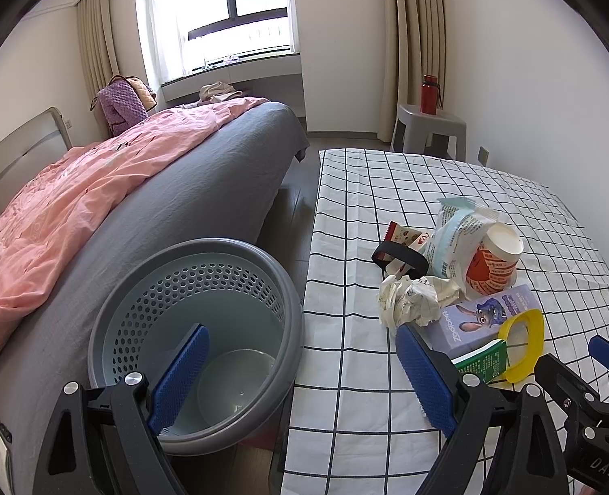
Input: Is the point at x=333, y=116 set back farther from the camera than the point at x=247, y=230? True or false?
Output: true
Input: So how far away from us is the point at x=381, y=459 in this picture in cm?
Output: 13.5 cm
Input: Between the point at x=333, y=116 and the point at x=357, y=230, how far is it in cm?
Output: 181.9 cm
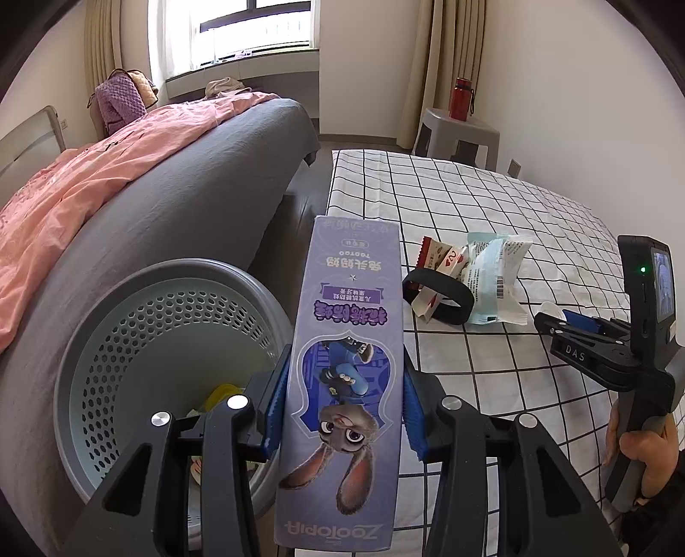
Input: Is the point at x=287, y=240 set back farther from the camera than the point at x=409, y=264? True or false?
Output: true
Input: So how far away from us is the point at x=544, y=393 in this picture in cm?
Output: 17.1 cm
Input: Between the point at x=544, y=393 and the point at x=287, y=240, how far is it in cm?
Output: 97.1 cm
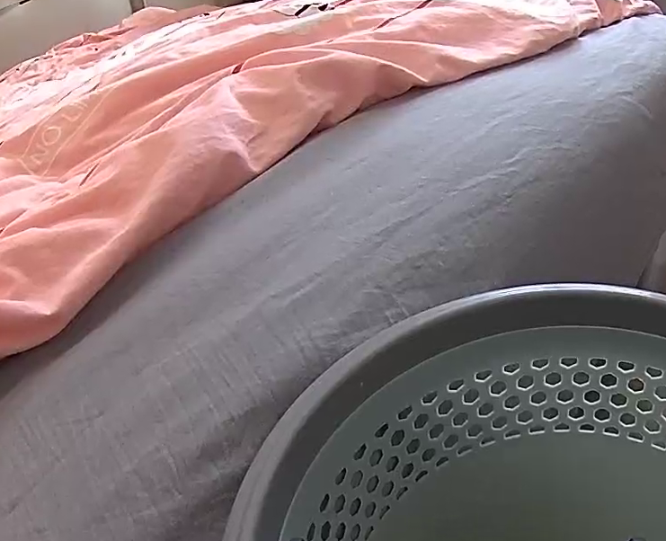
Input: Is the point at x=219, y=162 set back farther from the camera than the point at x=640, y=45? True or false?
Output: false
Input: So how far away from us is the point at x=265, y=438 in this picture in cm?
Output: 21.0 cm
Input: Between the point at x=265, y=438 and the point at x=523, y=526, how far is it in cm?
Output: 19.2 cm
